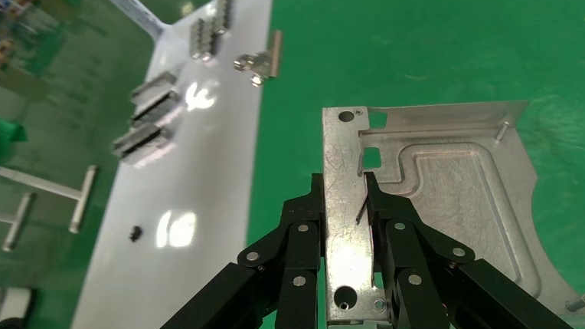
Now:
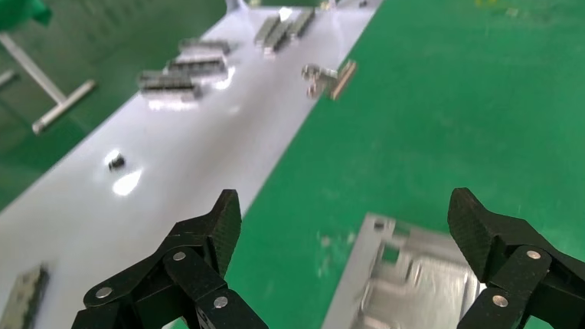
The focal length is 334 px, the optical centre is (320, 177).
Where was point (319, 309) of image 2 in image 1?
hidden
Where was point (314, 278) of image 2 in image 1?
hidden
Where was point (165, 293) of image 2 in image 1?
on the gripper
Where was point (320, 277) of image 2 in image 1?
hidden
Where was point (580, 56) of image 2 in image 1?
out of view
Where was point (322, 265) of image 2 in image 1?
hidden
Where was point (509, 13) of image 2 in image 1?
out of view
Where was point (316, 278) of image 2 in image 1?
hidden
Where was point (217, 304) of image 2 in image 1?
on the gripper
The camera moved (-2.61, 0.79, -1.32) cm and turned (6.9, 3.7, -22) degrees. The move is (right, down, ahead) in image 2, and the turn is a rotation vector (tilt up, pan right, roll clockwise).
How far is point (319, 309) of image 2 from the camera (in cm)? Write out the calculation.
Match in image 1: hidden, so can't triangulate
Estimated depth ~ 25.7 cm
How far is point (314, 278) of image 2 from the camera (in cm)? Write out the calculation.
Match in image 1: hidden, so can't triangulate
Estimated depth ~ 27.3 cm
